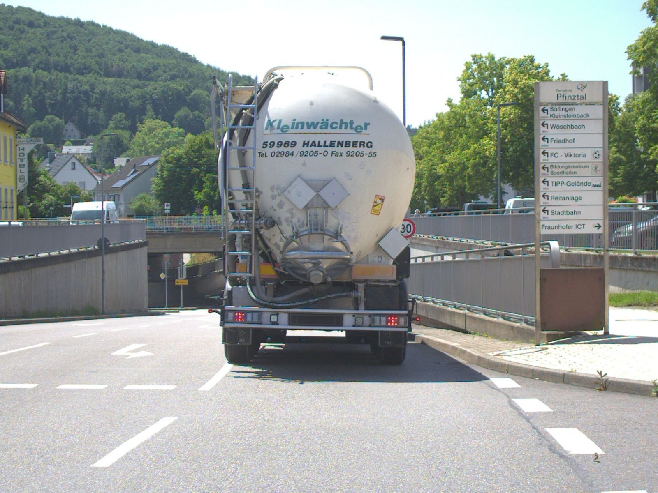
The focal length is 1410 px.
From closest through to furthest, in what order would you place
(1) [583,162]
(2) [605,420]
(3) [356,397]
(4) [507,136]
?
(2) [605,420]
(3) [356,397]
(1) [583,162]
(4) [507,136]

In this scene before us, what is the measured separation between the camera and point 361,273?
57.8ft

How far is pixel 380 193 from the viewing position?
17.1m

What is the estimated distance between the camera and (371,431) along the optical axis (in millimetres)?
11232

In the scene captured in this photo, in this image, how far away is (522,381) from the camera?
55.2 ft

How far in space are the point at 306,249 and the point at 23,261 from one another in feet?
95.2

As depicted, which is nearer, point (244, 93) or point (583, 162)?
point (244, 93)

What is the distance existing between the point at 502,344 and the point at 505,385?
6.82 metres

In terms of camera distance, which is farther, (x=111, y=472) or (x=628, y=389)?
(x=628, y=389)

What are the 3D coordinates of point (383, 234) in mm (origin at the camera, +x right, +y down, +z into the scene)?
(674, -148, 17326)

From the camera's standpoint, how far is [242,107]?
17.3 meters

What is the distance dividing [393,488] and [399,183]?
29.7 feet

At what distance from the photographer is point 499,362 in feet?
62.6

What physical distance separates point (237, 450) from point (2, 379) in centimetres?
705

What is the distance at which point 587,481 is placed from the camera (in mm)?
8511

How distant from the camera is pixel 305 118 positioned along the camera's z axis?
17110 millimetres

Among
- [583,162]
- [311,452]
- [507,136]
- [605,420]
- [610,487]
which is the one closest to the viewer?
[610,487]

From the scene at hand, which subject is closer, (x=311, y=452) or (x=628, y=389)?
(x=311, y=452)

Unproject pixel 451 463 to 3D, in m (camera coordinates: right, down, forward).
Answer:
(0.81, 1.43, 9.35)

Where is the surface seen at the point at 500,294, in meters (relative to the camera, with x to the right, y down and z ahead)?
(3.31, 0.93, 27.28)

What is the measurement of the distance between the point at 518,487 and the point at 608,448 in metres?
1.86

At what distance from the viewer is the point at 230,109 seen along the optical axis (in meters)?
17.2

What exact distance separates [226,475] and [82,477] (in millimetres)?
907
